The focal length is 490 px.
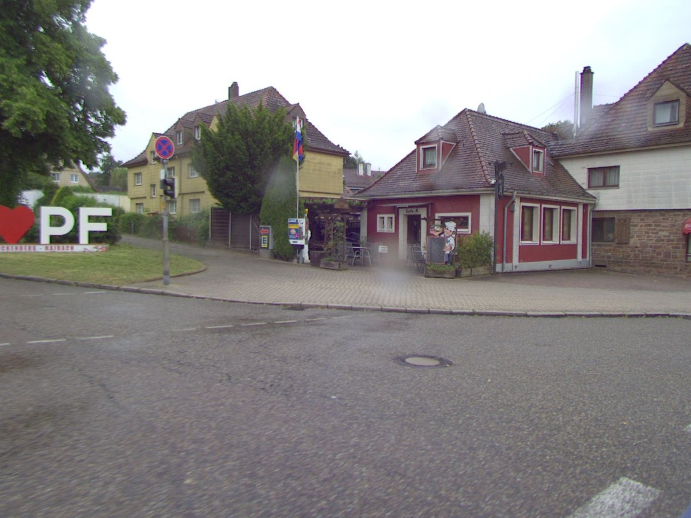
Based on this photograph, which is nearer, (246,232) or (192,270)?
(192,270)

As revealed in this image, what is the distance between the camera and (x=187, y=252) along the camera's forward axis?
2172cm

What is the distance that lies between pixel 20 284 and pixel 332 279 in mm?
8773

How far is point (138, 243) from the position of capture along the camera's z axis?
969 inches

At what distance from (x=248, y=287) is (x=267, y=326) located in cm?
491

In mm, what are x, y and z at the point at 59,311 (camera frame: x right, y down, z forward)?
(-5587, 989, 9427)

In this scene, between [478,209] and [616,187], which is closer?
[478,209]

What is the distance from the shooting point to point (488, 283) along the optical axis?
16.2 metres

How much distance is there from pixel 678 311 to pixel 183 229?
74.0ft

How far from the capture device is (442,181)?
21.7 meters

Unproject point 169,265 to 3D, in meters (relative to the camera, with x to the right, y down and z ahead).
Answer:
(-5.83, 0.23, 16.12)

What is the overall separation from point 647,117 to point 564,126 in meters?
6.17

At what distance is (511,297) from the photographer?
13805mm

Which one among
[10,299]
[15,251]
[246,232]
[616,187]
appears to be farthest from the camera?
[616,187]

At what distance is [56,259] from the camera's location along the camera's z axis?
16319mm

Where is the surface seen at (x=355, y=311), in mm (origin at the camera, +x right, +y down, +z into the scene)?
(216, 1140, 11158)

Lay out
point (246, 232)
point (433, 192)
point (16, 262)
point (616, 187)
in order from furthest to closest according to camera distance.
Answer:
1. point (616, 187)
2. point (246, 232)
3. point (433, 192)
4. point (16, 262)

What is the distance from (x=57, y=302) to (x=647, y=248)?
2528 cm

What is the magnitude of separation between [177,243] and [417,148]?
13.1m

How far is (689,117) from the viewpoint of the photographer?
2361 cm

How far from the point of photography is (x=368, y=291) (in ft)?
45.5

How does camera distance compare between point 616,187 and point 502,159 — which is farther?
point 616,187

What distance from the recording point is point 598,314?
12033 mm
